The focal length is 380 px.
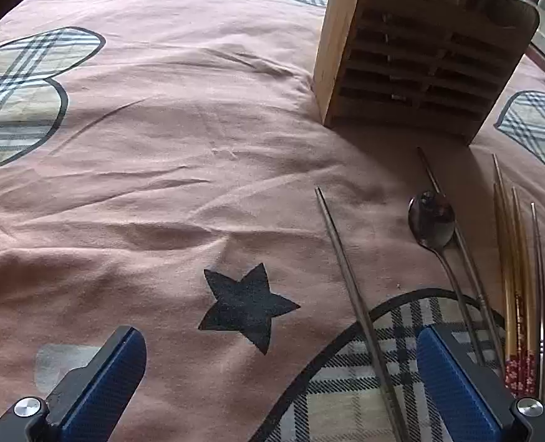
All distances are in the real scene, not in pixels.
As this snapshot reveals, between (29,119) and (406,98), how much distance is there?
0.276m

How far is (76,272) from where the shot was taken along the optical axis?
0.165 metres

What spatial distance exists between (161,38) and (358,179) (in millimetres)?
229

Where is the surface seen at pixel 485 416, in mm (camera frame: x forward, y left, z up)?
(67, -46, -43)

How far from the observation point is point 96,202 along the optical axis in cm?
19.4

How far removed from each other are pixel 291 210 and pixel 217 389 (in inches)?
4.16

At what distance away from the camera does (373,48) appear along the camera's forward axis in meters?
0.229

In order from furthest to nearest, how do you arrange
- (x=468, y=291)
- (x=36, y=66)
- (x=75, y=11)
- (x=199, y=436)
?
(x=75, y=11) > (x=36, y=66) > (x=468, y=291) > (x=199, y=436)

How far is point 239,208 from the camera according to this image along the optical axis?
20.8 cm

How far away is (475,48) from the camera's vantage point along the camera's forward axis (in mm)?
228

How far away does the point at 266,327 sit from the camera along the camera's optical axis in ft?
0.554

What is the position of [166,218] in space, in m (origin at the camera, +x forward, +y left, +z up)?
(0.195, 0.055, 0.002)

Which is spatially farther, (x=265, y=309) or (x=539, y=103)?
(x=539, y=103)

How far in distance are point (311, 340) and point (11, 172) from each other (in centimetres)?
19.9

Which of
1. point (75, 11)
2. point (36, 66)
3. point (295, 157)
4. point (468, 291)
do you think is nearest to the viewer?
point (468, 291)

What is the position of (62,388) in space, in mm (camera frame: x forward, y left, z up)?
(76, 50, -40)

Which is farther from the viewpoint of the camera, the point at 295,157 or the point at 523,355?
the point at 295,157

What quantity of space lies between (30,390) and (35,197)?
109 millimetres

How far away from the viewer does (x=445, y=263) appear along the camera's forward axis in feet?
0.691

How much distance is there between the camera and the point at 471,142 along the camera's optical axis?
0.995 ft

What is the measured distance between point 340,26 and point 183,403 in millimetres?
242

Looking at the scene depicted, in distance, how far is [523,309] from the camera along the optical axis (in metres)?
0.191

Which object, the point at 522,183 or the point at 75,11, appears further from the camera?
the point at 75,11
